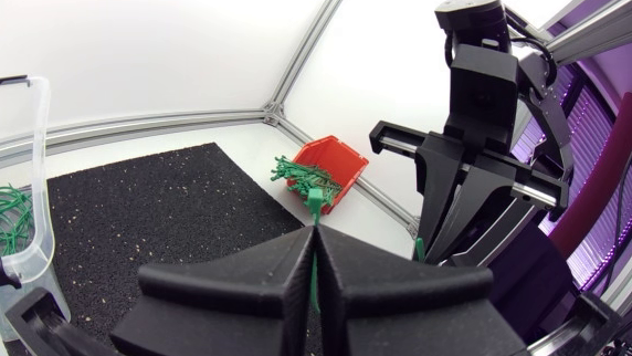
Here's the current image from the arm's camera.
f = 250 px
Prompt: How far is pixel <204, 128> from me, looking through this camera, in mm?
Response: 655 mm

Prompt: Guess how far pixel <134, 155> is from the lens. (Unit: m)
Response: 0.423 m

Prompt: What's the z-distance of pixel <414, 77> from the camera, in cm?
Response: 70.1 cm

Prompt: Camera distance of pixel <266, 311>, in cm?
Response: 3.8 cm

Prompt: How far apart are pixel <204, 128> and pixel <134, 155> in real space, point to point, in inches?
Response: 10.2 in

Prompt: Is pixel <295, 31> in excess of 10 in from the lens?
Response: yes

